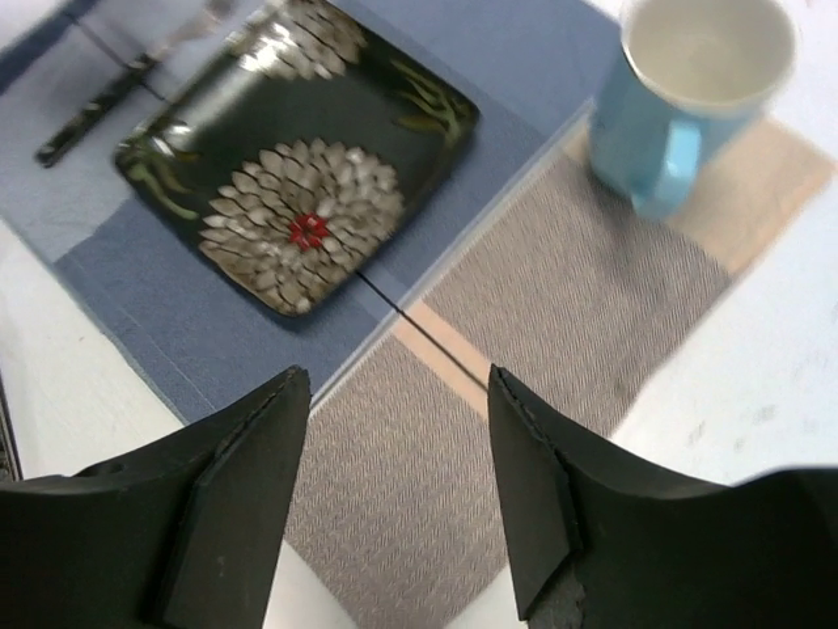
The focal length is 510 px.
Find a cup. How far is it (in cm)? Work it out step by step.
Pixel: (688, 92)
Edges: (621, 30), (737, 134)
Apparent span = √((737 − 621)² + (134 − 30)²) = 156 px
Actual span ≈ 7.7 cm
Distance = focal length × actual span / apparent span = 510 × 7.7 / 156 = 25.2 cm
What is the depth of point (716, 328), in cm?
31.6
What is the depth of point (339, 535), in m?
0.30
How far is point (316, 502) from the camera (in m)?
0.31
